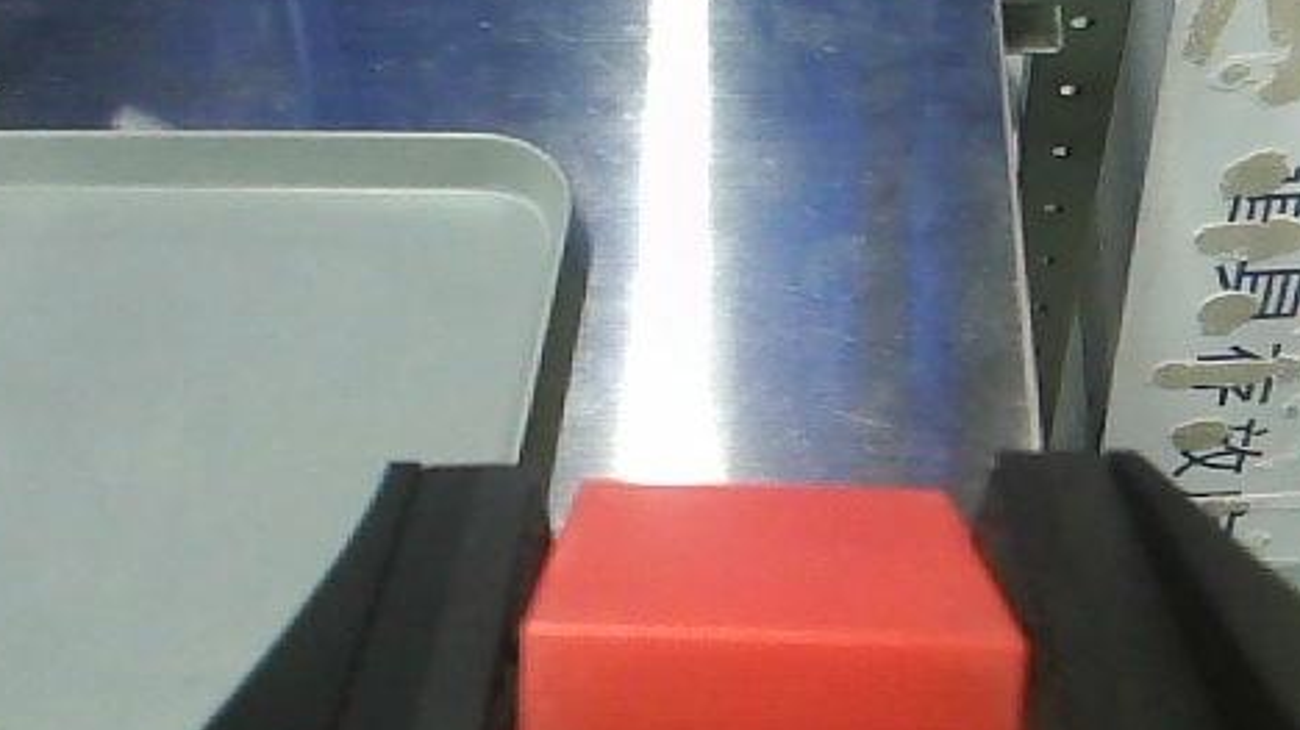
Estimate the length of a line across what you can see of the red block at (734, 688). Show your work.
Actual span ≈ 3.2 cm
Opposite edges: (520, 688), (1026, 688)
Apparent span = 1026 - 520 = 506 px
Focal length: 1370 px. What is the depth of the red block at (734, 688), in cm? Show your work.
Distance = focal length * actual span / apparent span = 1370 * 3.2 / 506 = 8.7 cm
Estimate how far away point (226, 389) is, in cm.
35.2
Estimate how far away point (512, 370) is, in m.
0.350
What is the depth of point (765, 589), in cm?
9.2
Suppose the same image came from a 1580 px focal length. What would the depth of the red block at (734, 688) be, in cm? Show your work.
Distance = focal length * actual span / apparent span = 1580 * 3.2 / 506 = 10.0 cm
